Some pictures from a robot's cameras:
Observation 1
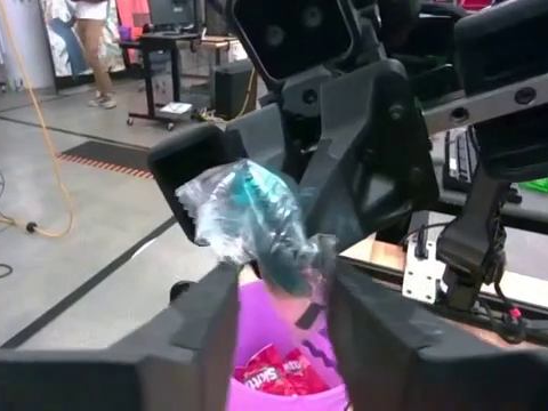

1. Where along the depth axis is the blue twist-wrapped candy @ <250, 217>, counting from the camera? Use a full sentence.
Relative to the camera, the blue twist-wrapped candy @ <250, 217> sits at a depth of 3.9 inches.
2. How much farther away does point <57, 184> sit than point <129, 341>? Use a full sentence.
Along the viewing axis, point <57, 184> lies beyond point <129, 341> by 110.5 inches.
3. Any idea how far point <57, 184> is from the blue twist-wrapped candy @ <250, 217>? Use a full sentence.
Between point <57, 184> and the blue twist-wrapped candy @ <250, 217>, the distance is 129.0 inches.
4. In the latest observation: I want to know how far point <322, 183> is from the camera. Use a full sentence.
Point <322, 183> lies at roughly 4.5 inches from the camera.
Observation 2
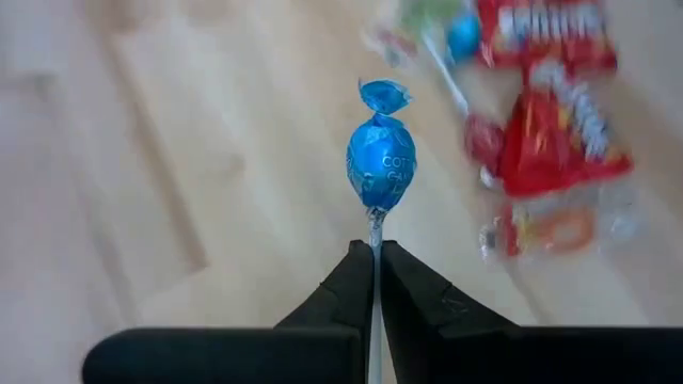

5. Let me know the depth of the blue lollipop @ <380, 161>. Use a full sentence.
The estimated depth of the blue lollipop @ <380, 161> from the camera is 4.1 inches.
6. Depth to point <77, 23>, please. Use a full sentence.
Point <77, 23> has a depth from the camera of 8.4 inches.
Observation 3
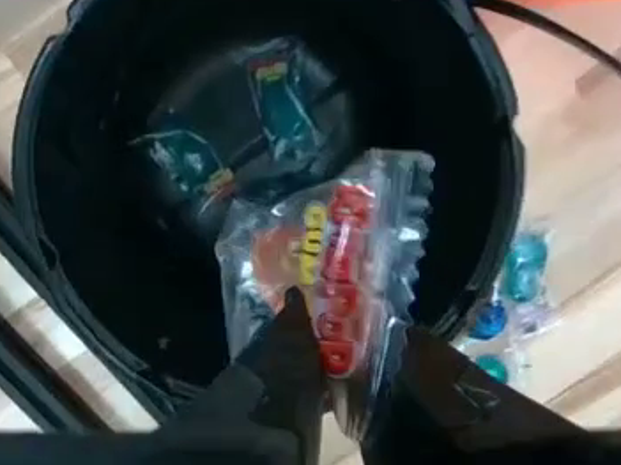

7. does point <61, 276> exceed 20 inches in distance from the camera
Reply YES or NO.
NO
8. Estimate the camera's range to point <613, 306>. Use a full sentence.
Point <613, 306> appears at a camera distance of 15.2 inches.
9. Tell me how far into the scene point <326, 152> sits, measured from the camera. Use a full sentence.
Along the camera's viewing axis, point <326, 152> is 12.7 inches out.
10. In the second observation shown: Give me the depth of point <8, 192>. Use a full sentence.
The distance between the lens and point <8, 192> is 7.4 inches.
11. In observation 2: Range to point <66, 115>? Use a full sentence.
The range from the camera to point <66, 115> is 7.8 inches.
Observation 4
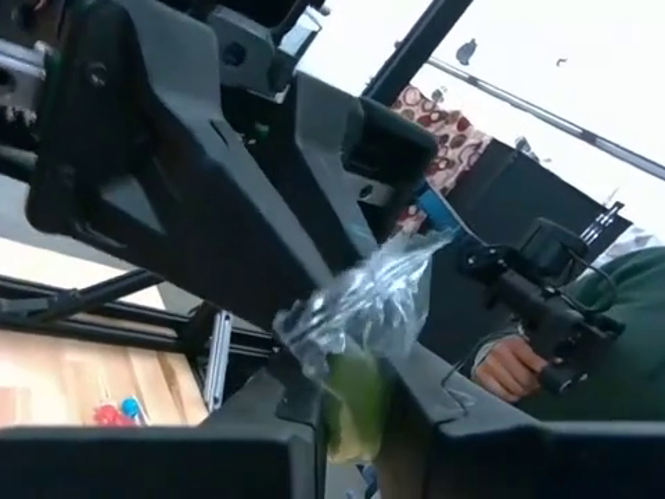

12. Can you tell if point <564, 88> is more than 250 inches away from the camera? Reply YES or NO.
NO
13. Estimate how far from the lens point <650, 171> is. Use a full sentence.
Point <650, 171> sits 112.6 inches from the camera.
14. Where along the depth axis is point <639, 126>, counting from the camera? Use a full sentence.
The distance from the camera to point <639, 126> is 117.4 inches.
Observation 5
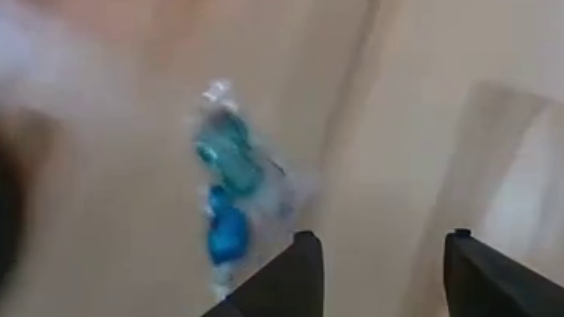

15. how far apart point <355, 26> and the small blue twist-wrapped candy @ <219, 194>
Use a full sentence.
Between point <355, 26> and the small blue twist-wrapped candy @ <219, 194>, the distance is 4.1 inches.
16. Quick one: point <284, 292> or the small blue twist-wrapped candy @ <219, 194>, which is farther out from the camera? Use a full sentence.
Of the small blue twist-wrapped candy @ <219, 194> and point <284, 292>, the one with the larger depth is the small blue twist-wrapped candy @ <219, 194>.
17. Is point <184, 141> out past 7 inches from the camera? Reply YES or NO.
YES
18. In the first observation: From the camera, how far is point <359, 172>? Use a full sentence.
The camera sees point <359, 172> at a depth of 5.2 inches.
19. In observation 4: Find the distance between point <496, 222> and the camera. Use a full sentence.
In camera coordinates, point <496, 222> has a depth of 87.9 inches.
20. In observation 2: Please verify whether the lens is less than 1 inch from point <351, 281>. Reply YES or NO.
NO
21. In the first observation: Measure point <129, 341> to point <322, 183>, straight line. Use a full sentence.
As the crow flies, point <129, 341> to point <322, 183> is 2.9 inches.
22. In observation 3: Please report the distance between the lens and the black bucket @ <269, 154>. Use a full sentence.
The black bucket @ <269, 154> appears at a camera distance of 12.4 inches.
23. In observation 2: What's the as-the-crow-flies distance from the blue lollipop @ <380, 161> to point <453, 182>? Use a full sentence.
As the crow flies, the blue lollipop @ <380, 161> to point <453, 182> is 3.6 inches.
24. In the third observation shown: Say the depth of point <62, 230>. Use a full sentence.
The camera depth at point <62, 230> is 8.2 inches.
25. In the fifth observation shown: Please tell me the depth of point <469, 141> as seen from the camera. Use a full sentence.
From the lens, point <469, 141> is about 8.8 inches away.
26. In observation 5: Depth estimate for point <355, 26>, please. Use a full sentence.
Point <355, 26> has a depth from the camera of 9.7 inches.
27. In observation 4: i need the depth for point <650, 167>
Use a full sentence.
The depth of point <650, 167> is 112.2 inches.
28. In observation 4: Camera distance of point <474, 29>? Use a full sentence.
The camera is separated from point <474, 29> by 147.8 inches.
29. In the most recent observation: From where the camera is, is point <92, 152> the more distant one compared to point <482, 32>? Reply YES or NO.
YES
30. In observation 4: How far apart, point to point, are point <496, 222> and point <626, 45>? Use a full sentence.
In the real scene, point <496, 222> and point <626, 45> are separated by 74.3 inches, point to point.
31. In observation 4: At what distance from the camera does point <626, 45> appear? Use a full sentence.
In camera coordinates, point <626, 45> has a depth of 121.7 inches.
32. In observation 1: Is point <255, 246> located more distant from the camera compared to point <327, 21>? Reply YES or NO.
NO
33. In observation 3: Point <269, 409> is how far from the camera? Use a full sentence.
Point <269, 409> is at a depth of 2.5 inches.
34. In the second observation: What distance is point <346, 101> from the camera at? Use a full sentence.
The range from the camera to point <346, 101> is 7.7 inches.
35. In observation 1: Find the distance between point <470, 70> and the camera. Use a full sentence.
The distance between the lens and point <470, 70> is 5.5 inches.
